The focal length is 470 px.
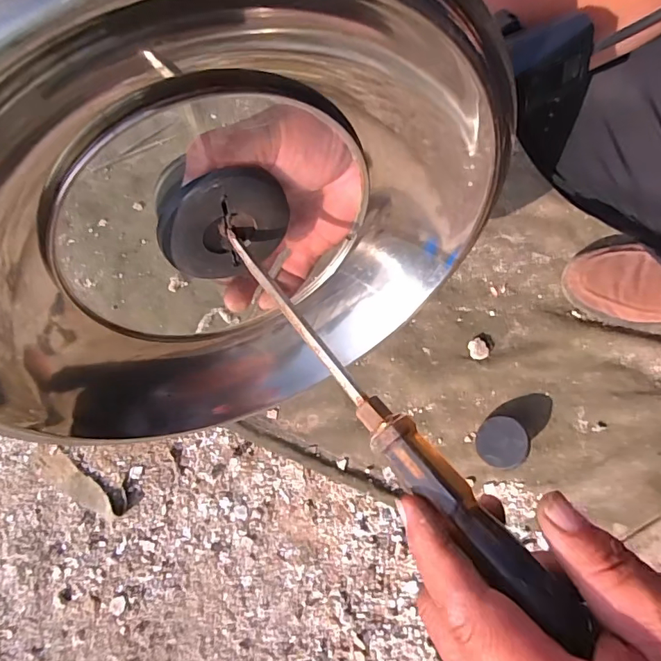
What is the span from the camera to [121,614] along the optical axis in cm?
51.8

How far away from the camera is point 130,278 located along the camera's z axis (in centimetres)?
56.5

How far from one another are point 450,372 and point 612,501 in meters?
0.231

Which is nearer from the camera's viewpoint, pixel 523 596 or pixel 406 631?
pixel 523 596

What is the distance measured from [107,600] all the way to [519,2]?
64.0cm

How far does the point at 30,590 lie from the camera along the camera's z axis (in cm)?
52.5

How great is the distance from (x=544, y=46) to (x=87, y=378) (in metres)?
0.260

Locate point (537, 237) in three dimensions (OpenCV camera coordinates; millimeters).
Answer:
(274, -123, 626)

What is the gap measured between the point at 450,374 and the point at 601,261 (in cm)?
22.8

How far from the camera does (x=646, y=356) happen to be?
564 millimetres

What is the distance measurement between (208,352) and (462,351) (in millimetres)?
372

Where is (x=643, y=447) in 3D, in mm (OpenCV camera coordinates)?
(361, 135, 545)

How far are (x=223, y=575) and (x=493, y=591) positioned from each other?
1.475 ft

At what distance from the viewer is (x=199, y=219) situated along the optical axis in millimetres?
231

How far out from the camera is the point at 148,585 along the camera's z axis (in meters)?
0.527

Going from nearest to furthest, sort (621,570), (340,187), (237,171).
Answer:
(621,570)
(237,171)
(340,187)

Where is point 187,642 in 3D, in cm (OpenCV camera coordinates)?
(-15.7, 34.3, 51.9)

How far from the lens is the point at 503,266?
591 mm

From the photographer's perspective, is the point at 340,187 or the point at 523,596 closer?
the point at 523,596

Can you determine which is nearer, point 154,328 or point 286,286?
point 286,286

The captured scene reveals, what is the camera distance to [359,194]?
265mm

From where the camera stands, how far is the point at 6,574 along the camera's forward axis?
529mm

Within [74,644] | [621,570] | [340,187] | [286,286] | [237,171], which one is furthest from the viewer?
[74,644]
